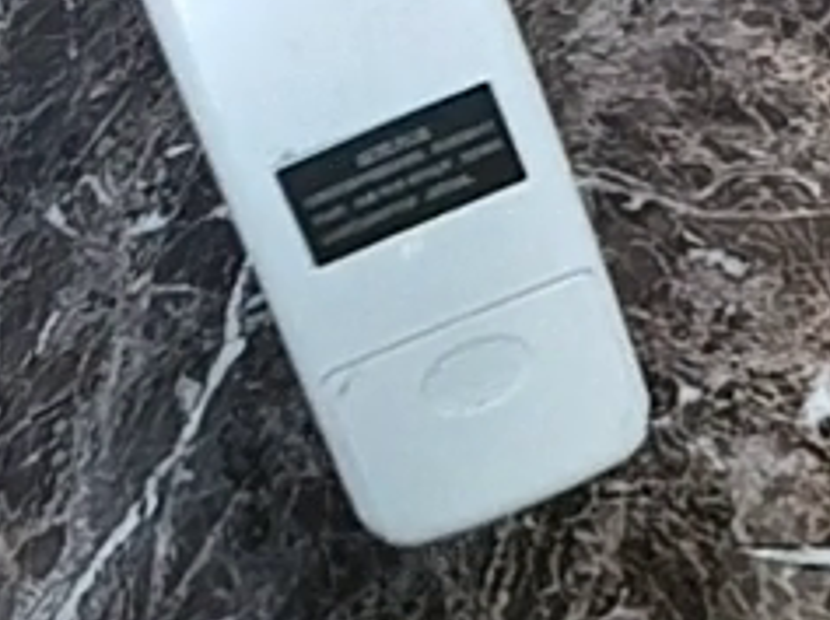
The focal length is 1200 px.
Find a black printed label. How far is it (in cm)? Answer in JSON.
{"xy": [432, 162], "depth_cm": 18.4}
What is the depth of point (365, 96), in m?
0.180
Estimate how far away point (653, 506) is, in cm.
25.5
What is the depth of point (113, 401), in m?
0.340
